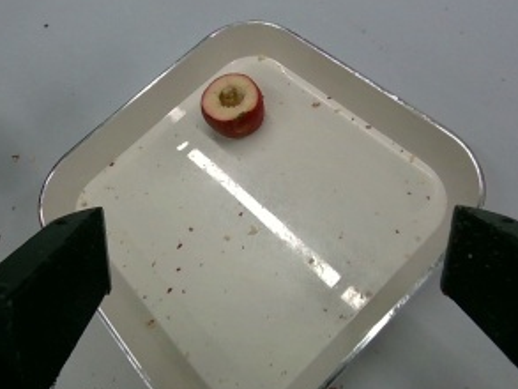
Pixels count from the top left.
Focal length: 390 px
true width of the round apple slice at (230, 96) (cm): 3.0
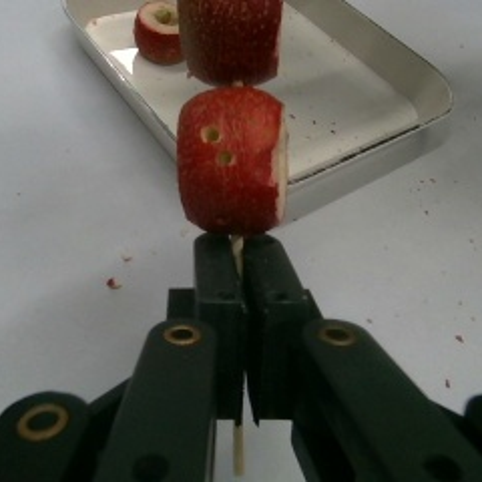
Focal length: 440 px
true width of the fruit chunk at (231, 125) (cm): 2.1
